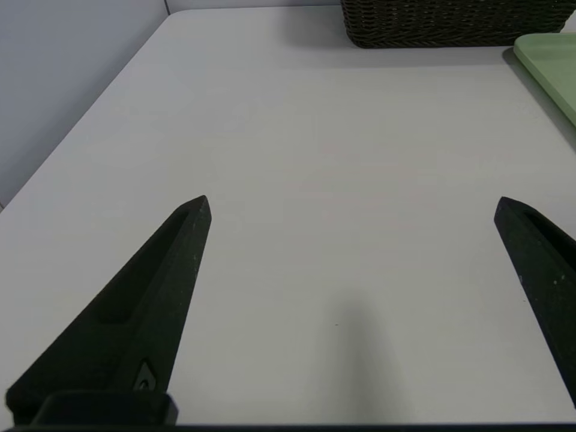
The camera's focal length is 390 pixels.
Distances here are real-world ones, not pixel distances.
Operator: Please give distance of the point at (186, 149) from the point at (71, 380).
Robot: 0.267 metres
Operator: Work out which of the point at (71, 380) and the point at (186, 149) is closer to the camera.
Robot: The point at (71, 380)
Operator: please estimate depth for the point at (113, 383)
Robot: 0.066 metres
